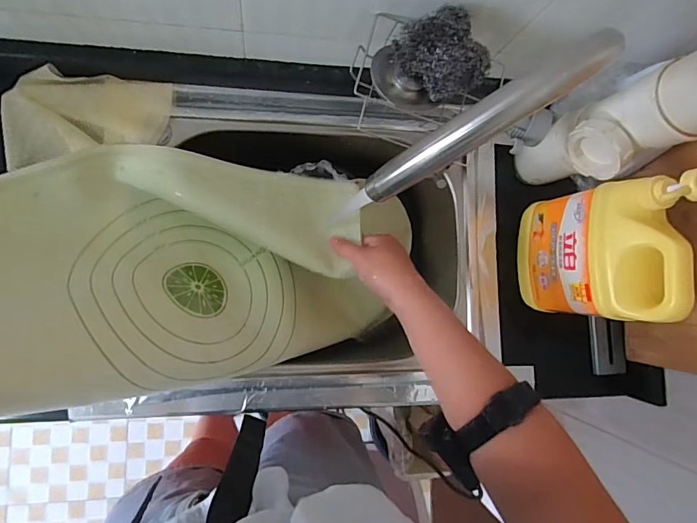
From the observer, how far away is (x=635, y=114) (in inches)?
17.40

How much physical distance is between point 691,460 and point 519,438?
1.204ft

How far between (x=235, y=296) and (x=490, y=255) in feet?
1.176

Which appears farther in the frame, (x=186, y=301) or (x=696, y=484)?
(x=696, y=484)

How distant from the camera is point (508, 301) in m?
0.627

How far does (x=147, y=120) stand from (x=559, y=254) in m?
0.536

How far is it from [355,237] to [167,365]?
257 millimetres

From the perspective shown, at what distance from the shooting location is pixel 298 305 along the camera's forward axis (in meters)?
0.581

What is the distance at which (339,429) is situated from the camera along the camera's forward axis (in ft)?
2.296

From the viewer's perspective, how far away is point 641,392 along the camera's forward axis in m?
0.628

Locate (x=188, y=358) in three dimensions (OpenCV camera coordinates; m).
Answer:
(-0.172, 0.102, 0.461)

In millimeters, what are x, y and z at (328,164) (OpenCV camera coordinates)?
(-29, -135, 590)

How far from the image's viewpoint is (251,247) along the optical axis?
570mm

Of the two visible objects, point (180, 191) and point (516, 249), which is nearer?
point (180, 191)

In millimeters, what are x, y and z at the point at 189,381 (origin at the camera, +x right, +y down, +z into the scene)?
(-172, 127, 465)

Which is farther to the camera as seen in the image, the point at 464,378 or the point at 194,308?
the point at 194,308

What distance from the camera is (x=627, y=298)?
448mm

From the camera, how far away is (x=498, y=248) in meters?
0.630

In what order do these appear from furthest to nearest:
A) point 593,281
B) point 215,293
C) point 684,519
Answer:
point 684,519
point 215,293
point 593,281

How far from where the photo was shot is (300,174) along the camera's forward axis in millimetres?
572

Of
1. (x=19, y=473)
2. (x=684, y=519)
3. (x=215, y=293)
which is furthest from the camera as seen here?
(x=19, y=473)

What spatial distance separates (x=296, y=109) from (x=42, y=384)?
423 millimetres

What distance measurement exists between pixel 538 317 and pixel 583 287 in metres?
0.149
